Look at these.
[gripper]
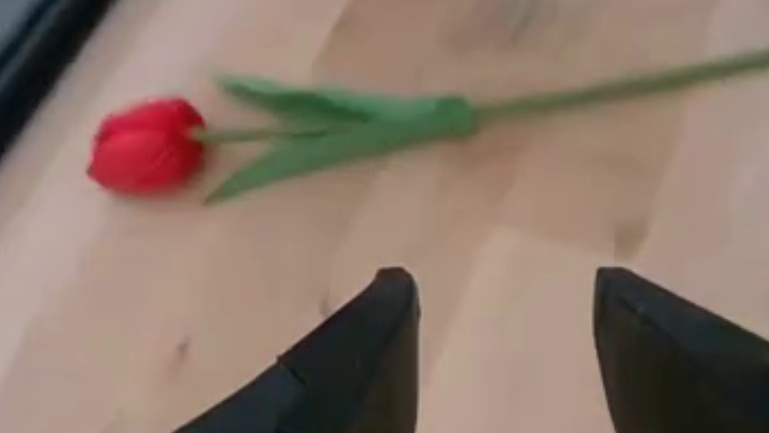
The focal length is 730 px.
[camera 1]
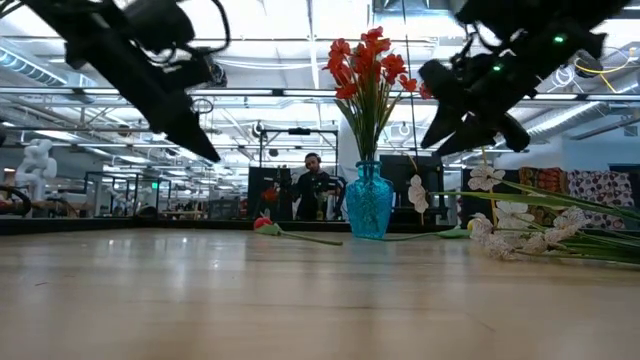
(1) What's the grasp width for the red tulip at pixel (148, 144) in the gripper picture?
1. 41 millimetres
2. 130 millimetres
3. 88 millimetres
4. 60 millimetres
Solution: 1.
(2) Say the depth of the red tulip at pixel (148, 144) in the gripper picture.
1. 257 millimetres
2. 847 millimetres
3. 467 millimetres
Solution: 1.
